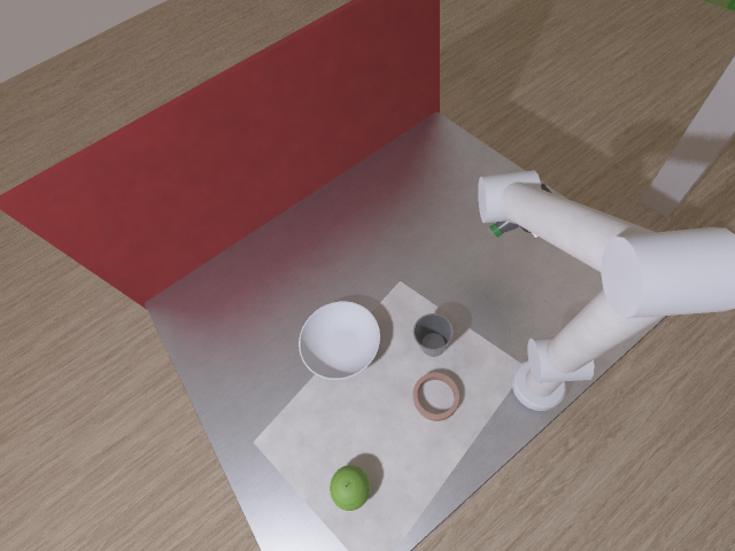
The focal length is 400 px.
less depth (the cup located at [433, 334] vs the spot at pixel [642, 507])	the cup located at [433, 334]
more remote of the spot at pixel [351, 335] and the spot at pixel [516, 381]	the spot at pixel [351, 335]
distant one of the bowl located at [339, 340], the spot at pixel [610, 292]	the bowl located at [339, 340]
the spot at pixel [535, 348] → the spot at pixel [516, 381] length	17.4 centimetres
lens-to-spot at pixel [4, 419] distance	189.1 centimetres
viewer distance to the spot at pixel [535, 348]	66.4 centimetres
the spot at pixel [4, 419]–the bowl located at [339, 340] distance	196.7 centimetres
